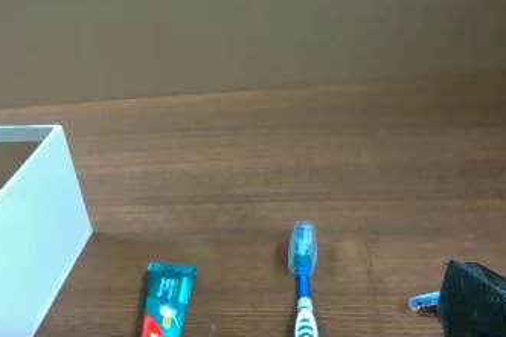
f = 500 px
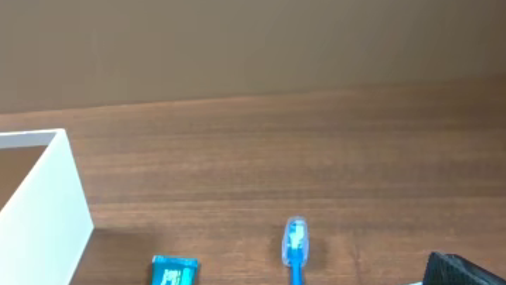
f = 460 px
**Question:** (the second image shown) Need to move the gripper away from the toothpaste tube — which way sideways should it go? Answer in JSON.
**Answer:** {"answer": "right"}

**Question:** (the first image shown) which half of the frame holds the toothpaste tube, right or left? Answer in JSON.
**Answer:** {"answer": "left"}

